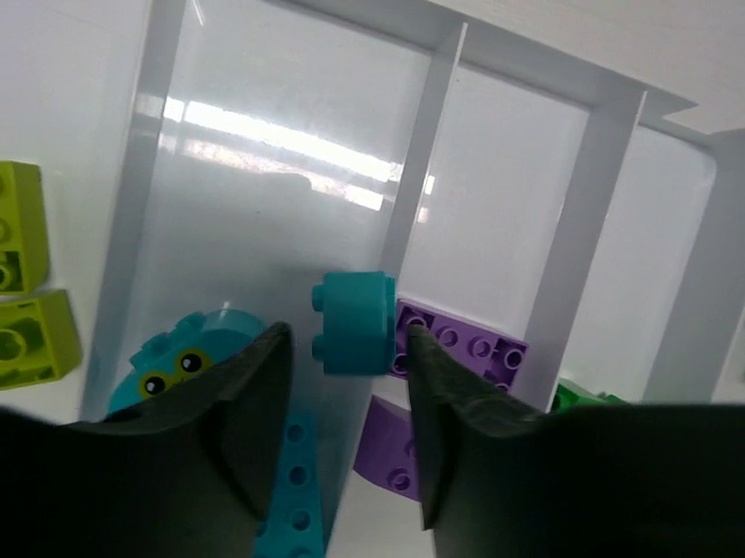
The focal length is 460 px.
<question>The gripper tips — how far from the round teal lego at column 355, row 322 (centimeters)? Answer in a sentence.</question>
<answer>Measured at the fingertips, my distance to the round teal lego at column 355, row 322 is 1.4 centimeters.</answer>
